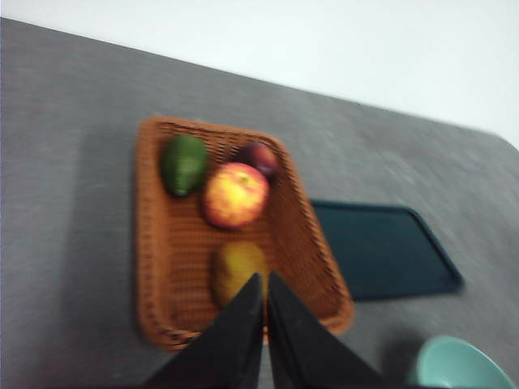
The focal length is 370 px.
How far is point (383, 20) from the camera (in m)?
0.76
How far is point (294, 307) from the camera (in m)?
0.10
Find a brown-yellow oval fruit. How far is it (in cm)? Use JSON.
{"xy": [238, 272], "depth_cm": 34.0}
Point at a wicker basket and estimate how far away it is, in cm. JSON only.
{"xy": [154, 267], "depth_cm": 30.7}
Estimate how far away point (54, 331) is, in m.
0.30
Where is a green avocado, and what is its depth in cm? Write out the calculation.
Position in the image: (182, 164)
Edge pixels: (184, 134), (184, 196)
Size in the image = 196 - 134 = 62 px
Actual size: about 7.5 cm
Depth = focal length * actual size / size in the image = 370 * 7.5 / 62 = 44.8 cm
